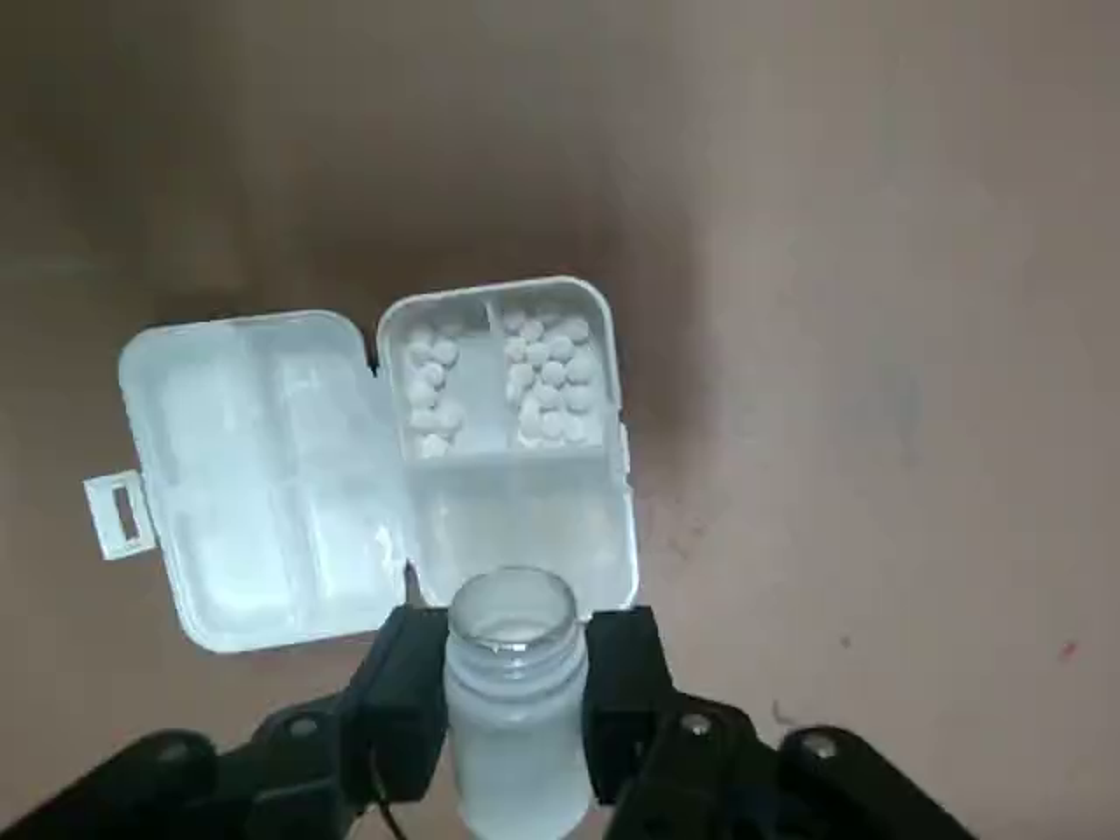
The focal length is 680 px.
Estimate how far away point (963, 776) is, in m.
0.25
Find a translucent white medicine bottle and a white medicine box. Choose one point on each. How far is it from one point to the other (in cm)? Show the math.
Translucent white medicine bottle: pixel (511, 718), depth ≈ 11.5 cm
White medicine box: pixel (387, 459), depth ≈ 22.1 cm
Offset across the image ≈ 6.3 cm
Depth offset = 22.1 − 11.5 = 10.6 cm
Straight-line distance = √(offset across the image² + depth offset²) = √(6.3² + 10.6²) = 12.3 cm
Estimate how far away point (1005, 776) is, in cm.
25.1
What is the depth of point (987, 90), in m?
0.20
